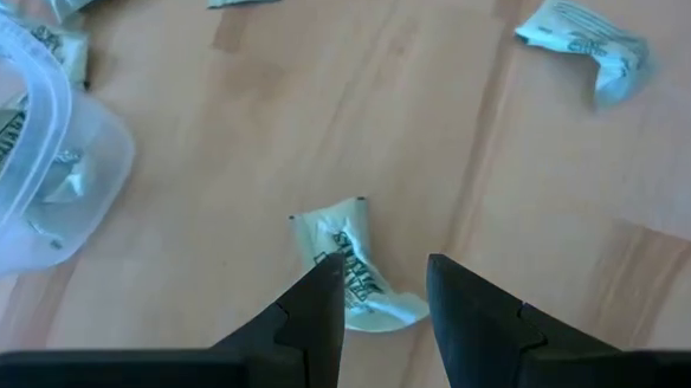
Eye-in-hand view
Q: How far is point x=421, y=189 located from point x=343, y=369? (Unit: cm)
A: 7.6 cm
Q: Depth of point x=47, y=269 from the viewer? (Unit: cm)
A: 16.0 cm
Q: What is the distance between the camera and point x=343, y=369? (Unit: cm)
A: 14.5 cm
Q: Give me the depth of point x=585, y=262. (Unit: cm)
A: 14.3 cm
